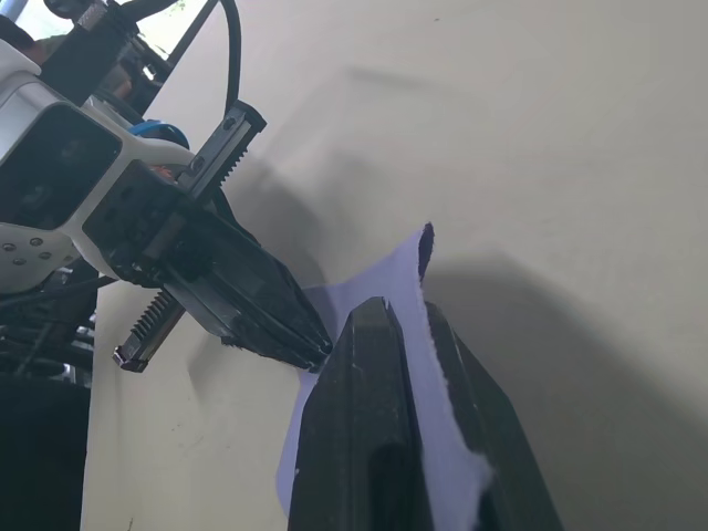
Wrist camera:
From this vantage point, how far off is the surface at (326,65)?
Options: 113 mm | 53 mm | 240 mm
240 mm
is the surface at (333,298) further away than 300 mm from cam
Options: No | Yes
No
Give the depth of the table at (575,145) relative to the camera.
Options: 179 mm | 116 mm | 278 mm
116 mm
How far back from the lens is the surface at (677,201)?
Options: 203 mm | 94 mm
94 mm
What distance is the surface at (680,497) from the camera at?
Options: 121 mm | 197 mm | 74 mm
74 mm
Depth reading at the surface at (224,427)?
Options: 88 mm | 168 mm
168 mm
Measure how far the table at (575,145) and the surface at (610,392) are from each other.
Options: 29 mm | 43 mm | 65 mm | 98 mm
65 mm
What is the depth value of the surface at (610,392)?
Options: 87 mm | 140 mm
87 mm
